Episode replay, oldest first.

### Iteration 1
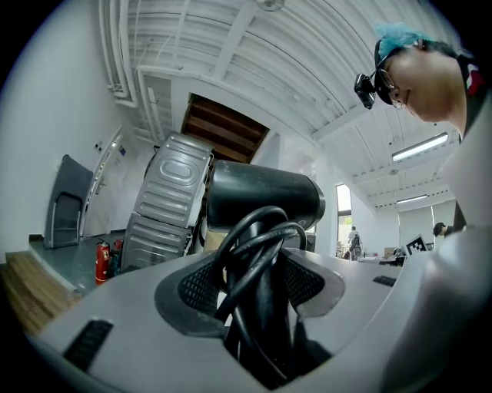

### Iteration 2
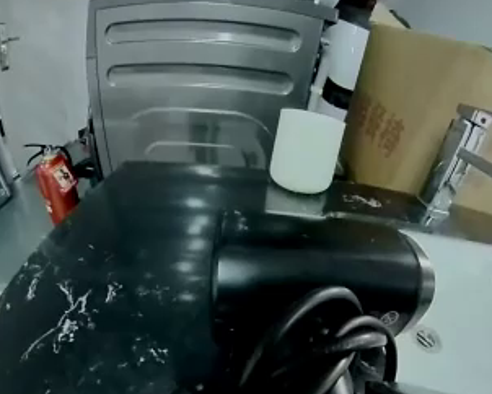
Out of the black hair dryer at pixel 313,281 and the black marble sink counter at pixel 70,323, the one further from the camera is the black marble sink counter.
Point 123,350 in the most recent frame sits 0.12 meters from the camera.
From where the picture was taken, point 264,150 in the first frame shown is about 2.03 meters away.
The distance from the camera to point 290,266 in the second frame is 0.11 meters.
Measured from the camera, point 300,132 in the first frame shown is 1.51 meters away.
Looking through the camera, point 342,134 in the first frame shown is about 1.53 meters away.
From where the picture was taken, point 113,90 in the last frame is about 0.55 meters away.
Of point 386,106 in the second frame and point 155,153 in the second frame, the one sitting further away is point 155,153 in the second frame.
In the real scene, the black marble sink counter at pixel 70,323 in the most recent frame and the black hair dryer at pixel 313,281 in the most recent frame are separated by 0.15 meters, point to point.
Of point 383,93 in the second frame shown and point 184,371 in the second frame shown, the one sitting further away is point 383,93 in the second frame shown.
